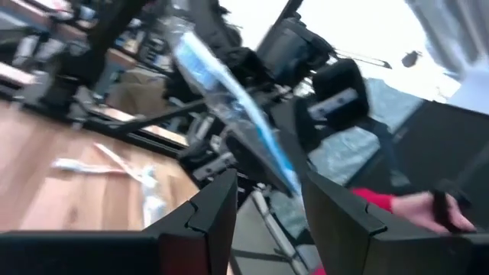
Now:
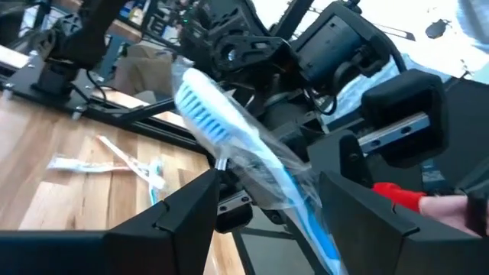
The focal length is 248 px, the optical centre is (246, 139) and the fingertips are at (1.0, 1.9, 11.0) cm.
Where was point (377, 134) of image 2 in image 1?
[321, 103]
